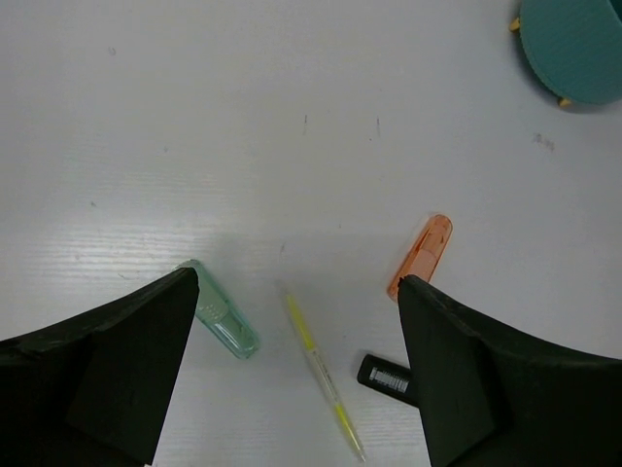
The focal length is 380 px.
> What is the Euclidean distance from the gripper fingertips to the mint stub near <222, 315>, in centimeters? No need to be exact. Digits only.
14
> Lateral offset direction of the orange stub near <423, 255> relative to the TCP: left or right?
right
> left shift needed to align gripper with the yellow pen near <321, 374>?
no
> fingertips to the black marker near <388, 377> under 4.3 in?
no
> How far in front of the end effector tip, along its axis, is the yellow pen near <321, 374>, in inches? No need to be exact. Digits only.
1
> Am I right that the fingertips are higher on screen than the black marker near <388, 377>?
yes
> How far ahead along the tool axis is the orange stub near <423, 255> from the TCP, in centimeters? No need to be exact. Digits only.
11
